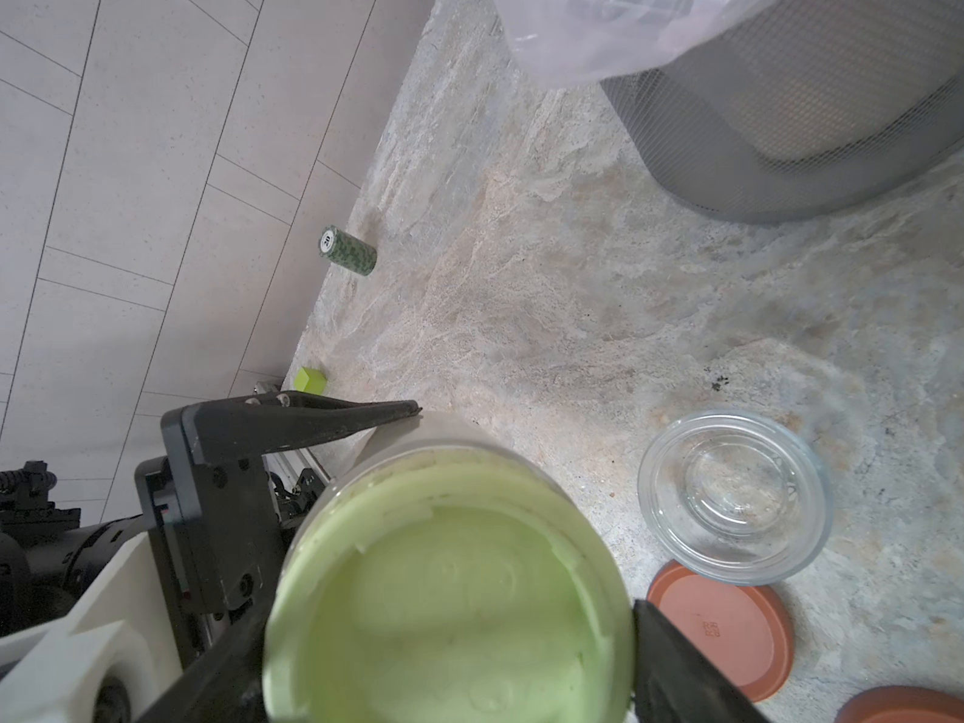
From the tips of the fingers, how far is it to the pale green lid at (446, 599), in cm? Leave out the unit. 0.4
